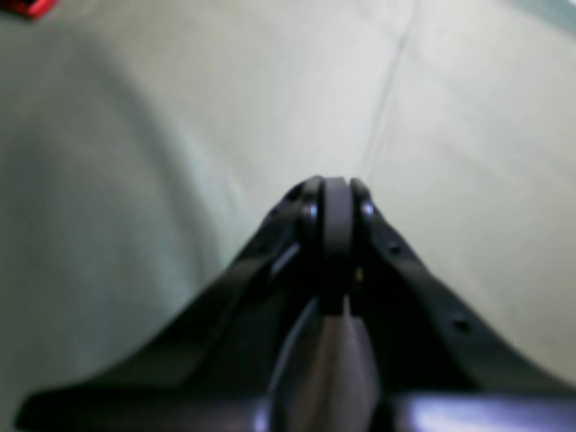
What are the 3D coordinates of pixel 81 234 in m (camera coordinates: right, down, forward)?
(-0.127, 0.011, 0.219)

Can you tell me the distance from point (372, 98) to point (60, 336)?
27.8cm

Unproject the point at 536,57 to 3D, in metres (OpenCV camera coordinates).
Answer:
(0.278, -0.179, 0.333)

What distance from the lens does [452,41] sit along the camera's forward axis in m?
0.326

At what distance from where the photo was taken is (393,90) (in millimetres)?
291

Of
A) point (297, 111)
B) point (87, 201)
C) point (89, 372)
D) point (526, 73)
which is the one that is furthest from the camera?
point (526, 73)

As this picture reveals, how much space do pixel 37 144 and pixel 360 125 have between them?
233mm

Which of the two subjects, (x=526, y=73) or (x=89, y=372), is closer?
(x=89, y=372)

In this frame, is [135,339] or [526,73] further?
[526,73]

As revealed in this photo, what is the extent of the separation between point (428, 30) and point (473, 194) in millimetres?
192

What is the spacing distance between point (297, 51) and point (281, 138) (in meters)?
0.097

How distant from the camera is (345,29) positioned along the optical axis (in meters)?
0.316

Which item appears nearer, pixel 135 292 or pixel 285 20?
pixel 135 292

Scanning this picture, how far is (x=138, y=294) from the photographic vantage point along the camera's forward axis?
20.6 centimetres

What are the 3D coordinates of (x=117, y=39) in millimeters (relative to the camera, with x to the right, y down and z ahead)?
(-136, -142, 282)

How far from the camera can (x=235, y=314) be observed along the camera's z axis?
6.8 centimetres

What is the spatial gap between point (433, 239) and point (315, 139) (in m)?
0.121

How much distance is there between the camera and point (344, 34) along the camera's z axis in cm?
31.3

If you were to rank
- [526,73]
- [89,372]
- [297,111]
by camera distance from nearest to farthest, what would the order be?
[89,372] → [297,111] → [526,73]

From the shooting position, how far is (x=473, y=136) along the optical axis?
27.8 cm

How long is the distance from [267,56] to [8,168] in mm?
205

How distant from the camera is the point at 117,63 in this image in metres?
0.273

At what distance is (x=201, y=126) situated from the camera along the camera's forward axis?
25.7 centimetres
